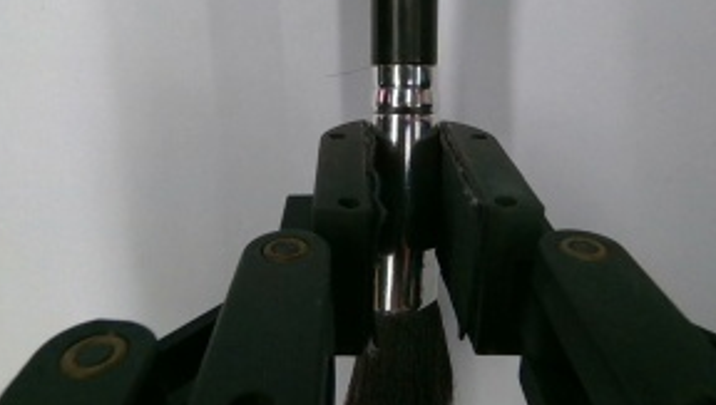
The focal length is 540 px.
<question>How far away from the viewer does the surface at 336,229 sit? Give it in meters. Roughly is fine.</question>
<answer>It's 0.07 m away.</answer>
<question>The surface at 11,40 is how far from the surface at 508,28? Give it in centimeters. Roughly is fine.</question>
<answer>I get 13 cm.</answer>
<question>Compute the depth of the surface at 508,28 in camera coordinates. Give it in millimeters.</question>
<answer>Its depth is about 127 mm.</answer>
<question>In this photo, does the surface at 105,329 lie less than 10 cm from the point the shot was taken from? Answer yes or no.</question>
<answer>Yes</answer>
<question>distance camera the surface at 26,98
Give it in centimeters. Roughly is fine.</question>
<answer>Depth: 15 cm.</answer>
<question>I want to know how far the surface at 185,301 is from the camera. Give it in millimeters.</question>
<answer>Its depth is about 151 mm.</answer>
